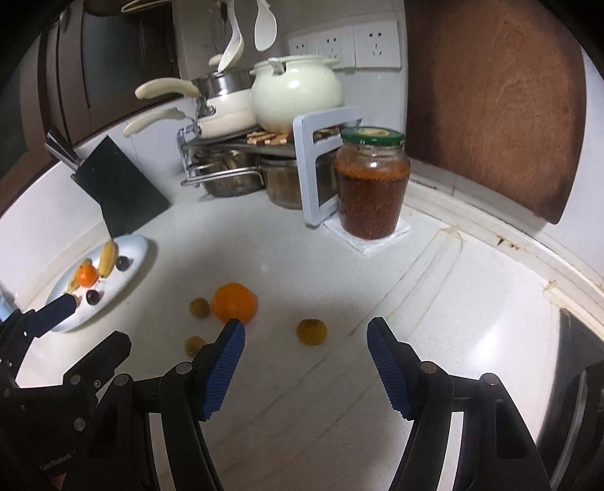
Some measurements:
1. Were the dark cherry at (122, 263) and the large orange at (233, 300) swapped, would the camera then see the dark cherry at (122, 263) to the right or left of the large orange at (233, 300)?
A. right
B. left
A.
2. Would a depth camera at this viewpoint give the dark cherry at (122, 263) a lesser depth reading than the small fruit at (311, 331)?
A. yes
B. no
B.
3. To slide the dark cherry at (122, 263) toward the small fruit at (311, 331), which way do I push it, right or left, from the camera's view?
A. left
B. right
B.
